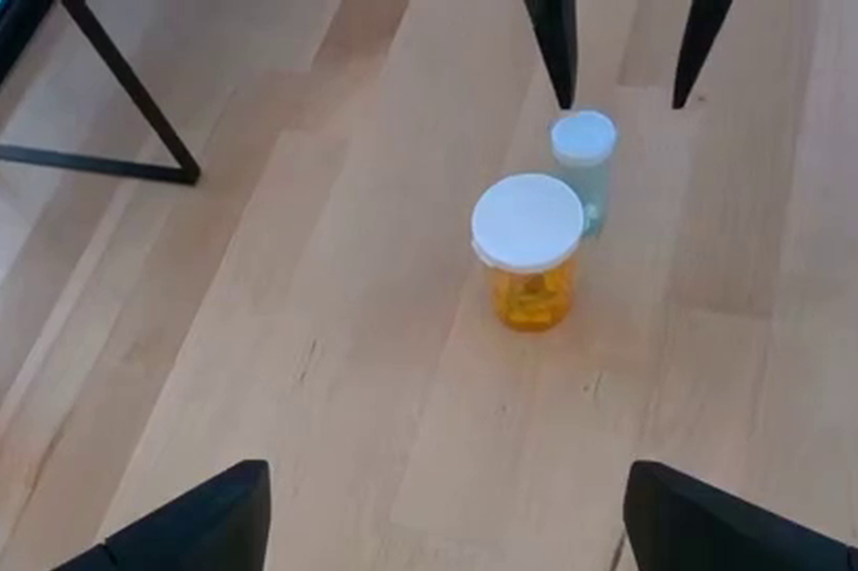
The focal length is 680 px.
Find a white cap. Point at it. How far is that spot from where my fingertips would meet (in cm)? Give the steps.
Where the fingertips would meet: at (446, 502), depth: about 11.0 cm
White cap: at (529, 208), depth: about 27.9 cm
Ahead = object depth - fingertip depth = 27.9 - 11.0 = 16.9 cm
Right of the fingertips: about 5.0 cm
Down from the fingertips: about -9.1 cm
Distance = sqrt(ahead^2 + right^2 + down^2) = sqrt(16.9^2 + 5.0^2 + (-9.1)^2) = 19.8 cm
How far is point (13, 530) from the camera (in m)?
0.350
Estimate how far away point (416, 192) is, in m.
0.378
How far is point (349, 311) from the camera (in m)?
0.357
